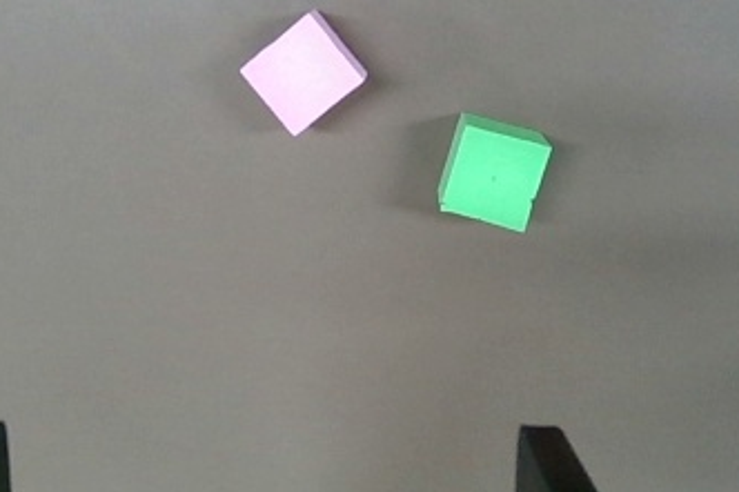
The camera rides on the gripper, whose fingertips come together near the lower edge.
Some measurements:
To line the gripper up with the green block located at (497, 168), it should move 5 inches to the right and 1 inch up.
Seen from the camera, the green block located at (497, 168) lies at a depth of 23 inches.
